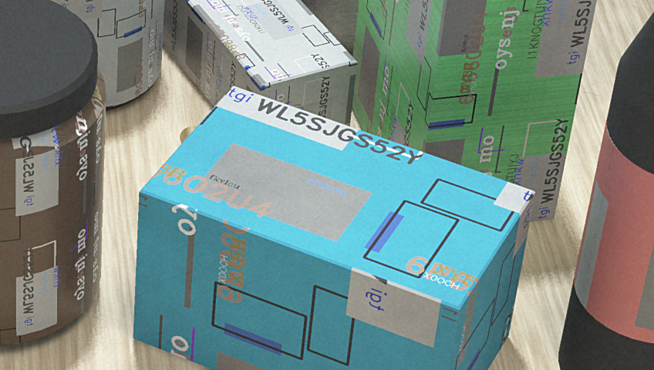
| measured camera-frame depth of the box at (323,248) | 784 millimeters |
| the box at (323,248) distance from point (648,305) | 121 millimeters |
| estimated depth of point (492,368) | 852 millimeters |
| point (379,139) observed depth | 837 millimeters |
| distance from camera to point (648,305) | 801 millimeters |
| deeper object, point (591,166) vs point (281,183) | point (591,166) |
